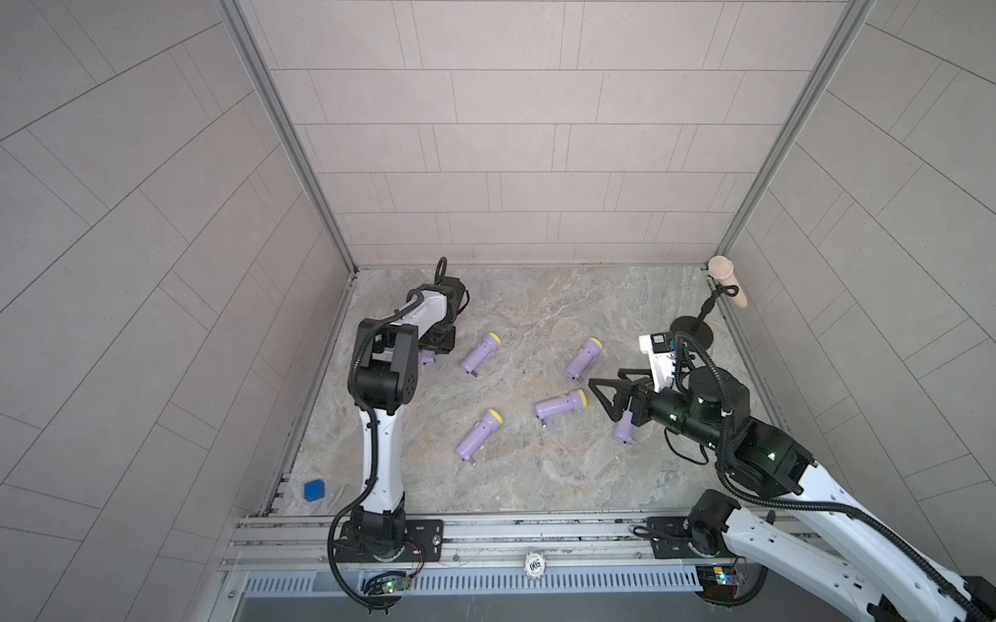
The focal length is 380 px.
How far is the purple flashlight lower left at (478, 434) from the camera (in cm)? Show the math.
Actual size ≈ 12.4 cm
Opposite edges: (457, 455), (499, 413)
Size in pixels = √((499 - 457)² + (455 - 413)²) = 59 px
Distance = focal length · actual size / size in pixels = 380 · 12.4 / 59 = 79.9 cm
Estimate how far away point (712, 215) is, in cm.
109.8
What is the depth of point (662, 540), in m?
0.732
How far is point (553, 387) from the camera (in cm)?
94.8
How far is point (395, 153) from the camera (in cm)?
95.9
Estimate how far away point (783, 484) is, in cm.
45.8
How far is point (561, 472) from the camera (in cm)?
82.2
